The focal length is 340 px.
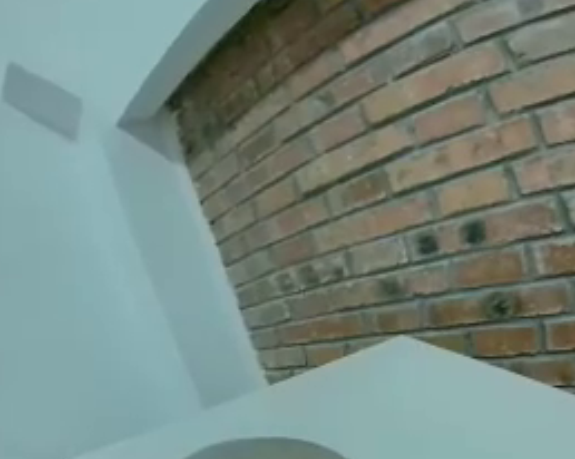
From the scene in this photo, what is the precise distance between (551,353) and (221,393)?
70.5 cm

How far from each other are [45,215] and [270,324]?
61.4cm

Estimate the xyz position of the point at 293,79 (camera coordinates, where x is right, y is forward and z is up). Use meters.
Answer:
(0.012, 0.673, 0.292)

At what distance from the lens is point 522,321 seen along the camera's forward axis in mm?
453

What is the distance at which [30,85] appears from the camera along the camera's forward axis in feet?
2.423

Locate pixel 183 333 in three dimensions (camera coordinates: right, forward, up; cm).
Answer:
(-24.6, 74.5, -23.5)

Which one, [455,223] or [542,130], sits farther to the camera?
[455,223]

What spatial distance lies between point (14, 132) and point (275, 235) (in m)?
0.712

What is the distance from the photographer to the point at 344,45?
0.599 meters

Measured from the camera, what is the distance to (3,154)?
2.331ft

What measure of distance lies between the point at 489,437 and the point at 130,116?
3.035ft

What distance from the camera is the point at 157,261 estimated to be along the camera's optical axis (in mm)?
764

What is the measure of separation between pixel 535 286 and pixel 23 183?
1059 millimetres

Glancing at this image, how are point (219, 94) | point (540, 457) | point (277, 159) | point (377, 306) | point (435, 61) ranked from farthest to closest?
point (219, 94)
point (277, 159)
point (377, 306)
point (435, 61)
point (540, 457)

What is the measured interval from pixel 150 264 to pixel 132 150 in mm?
292

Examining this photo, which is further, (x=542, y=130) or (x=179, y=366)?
(x=179, y=366)

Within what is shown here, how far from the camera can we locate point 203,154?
0.857 meters

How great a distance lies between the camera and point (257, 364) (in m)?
0.839

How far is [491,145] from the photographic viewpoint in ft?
1.554

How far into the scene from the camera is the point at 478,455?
20.8 centimetres

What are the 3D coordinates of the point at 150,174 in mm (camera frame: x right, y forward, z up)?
(-332, 828, 146)

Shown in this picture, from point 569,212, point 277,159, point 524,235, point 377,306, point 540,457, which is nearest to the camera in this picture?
point 540,457
